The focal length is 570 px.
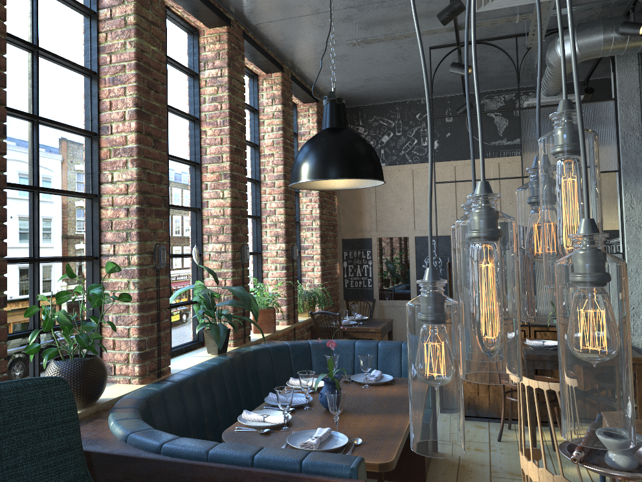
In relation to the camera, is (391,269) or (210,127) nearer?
(210,127)

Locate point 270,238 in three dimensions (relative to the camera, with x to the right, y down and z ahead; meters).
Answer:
(-0.48, -0.02, 5.37)

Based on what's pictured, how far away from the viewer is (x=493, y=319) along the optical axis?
0.76 meters

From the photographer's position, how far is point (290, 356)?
13.9ft

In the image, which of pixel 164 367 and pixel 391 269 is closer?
pixel 164 367

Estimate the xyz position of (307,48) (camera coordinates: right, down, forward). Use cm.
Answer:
(-13, -173, 509)

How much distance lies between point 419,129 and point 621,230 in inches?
110

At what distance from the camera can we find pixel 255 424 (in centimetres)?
281

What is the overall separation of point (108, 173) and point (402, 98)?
469 centimetres

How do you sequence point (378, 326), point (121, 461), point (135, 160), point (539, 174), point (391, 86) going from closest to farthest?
point (539, 174), point (121, 461), point (135, 160), point (378, 326), point (391, 86)

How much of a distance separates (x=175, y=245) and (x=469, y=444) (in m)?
2.70

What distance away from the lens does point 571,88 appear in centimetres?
659

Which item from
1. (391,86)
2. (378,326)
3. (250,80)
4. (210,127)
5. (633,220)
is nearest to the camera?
(210,127)

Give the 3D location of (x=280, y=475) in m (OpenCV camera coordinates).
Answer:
(-0.13, 0.76, 1.86)

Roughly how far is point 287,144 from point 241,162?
115cm

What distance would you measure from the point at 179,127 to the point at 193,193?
50 centimetres

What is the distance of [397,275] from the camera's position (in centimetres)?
706

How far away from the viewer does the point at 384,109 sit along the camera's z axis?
7.14 m

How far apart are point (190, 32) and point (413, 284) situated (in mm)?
4074

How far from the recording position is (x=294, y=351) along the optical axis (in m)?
4.25

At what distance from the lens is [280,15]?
434cm

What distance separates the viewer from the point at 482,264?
0.77 metres

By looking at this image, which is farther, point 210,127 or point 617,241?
point 617,241
